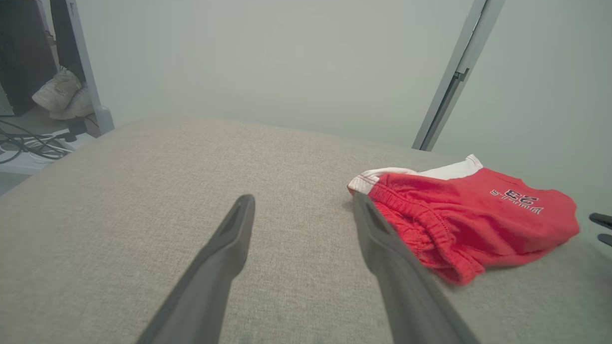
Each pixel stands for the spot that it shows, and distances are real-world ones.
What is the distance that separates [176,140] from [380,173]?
28.8 cm

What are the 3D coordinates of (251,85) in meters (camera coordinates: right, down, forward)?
(-0.144, -0.227, 0.654)

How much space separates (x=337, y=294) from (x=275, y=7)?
2.005 feet

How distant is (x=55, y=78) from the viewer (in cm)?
104.8

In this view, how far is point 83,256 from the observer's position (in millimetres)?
184

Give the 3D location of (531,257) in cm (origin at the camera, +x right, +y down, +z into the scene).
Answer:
(22.2, 8.4, 23.0)

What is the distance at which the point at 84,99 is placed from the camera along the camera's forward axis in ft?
3.724

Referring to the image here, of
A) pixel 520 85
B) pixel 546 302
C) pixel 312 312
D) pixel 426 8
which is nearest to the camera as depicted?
pixel 312 312

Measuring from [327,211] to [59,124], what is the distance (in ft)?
4.924

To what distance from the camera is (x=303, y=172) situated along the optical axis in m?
0.318

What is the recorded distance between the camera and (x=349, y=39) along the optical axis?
0.607 m

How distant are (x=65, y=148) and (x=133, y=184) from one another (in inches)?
40.35

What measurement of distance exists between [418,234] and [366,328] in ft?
0.275

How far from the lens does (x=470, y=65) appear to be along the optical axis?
0.645m

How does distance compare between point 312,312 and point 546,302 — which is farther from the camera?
point 546,302

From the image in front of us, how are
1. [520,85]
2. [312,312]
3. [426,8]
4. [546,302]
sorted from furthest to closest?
1. [520,85]
2. [426,8]
3. [546,302]
4. [312,312]

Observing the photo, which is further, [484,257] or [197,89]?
[197,89]

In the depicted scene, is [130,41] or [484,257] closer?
[484,257]

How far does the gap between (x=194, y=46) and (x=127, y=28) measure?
15.1 centimetres

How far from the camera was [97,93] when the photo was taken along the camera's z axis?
670 millimetres

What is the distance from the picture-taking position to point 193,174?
0.936 ft

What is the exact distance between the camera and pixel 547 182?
2.654 feet

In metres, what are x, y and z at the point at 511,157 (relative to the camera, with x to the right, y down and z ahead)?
(0.653, -0.046, 0.767)
